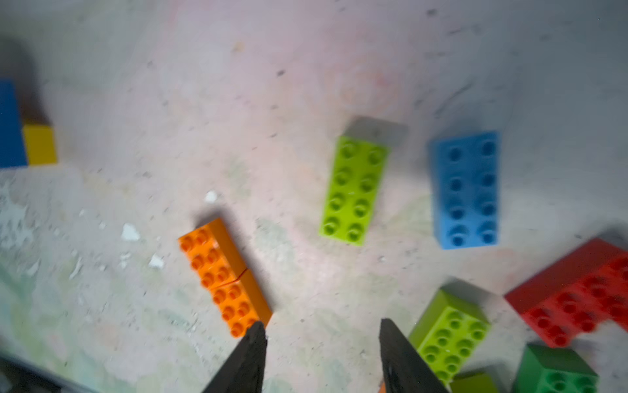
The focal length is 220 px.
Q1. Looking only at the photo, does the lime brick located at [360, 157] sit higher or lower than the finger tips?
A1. higher

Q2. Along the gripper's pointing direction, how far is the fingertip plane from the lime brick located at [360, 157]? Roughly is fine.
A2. approx. 7 centimetres

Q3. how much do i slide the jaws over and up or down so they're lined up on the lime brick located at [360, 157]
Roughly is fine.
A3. right: 3 centimetres; up: 5 centimetres

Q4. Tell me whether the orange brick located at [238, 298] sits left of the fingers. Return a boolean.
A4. true

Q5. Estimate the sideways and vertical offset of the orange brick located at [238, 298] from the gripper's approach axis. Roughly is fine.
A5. left: 7 centimetres; down: 6 centimetres

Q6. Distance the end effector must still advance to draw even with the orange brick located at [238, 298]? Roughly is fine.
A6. approx. 7 centimetres

